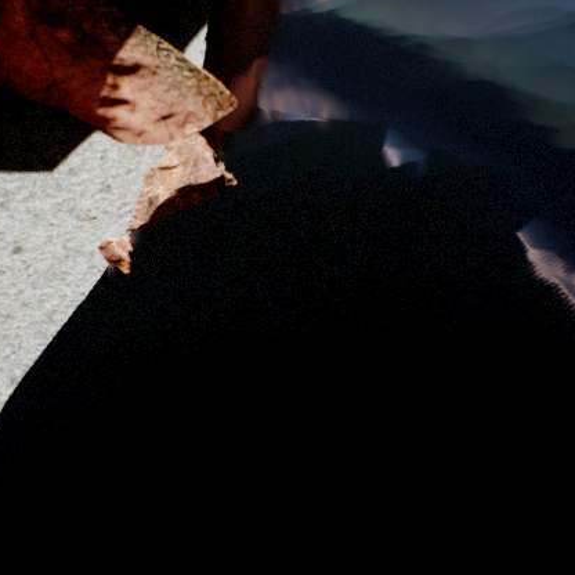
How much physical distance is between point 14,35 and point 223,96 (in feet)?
17.3

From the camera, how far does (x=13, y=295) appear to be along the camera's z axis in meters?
7.90

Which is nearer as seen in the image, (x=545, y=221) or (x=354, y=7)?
(x=545, y=221)

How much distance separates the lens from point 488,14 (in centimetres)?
1513

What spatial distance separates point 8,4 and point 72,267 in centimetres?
691

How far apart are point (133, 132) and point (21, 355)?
6109 millimetres

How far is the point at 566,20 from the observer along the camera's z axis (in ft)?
48.7

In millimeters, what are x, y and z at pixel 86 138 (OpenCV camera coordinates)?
(-4908, -3605, 10182)

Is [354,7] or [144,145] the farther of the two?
[354,7]

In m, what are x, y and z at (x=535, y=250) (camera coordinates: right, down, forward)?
(4.80, -0.74, 9.19)

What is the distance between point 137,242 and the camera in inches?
361

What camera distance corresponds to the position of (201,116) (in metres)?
11.5

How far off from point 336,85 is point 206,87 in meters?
3.72

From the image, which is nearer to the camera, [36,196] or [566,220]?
[36,196]

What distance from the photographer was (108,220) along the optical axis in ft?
30.6

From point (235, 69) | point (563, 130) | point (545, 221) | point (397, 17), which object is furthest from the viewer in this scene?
point (397, 17)

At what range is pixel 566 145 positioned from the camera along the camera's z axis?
11086mm

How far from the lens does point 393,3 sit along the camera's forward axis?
1564cm

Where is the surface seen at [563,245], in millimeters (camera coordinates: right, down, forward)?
(5360, -850, 9287)

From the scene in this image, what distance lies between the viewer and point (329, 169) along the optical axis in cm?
1057

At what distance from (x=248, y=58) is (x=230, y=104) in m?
2.63

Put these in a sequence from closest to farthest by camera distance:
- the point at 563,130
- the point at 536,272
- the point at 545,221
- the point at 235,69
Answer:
the point at 536,272, the point at 545,221, the point at 563,130, the point at 235,69

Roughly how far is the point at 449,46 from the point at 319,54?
13.0 ft
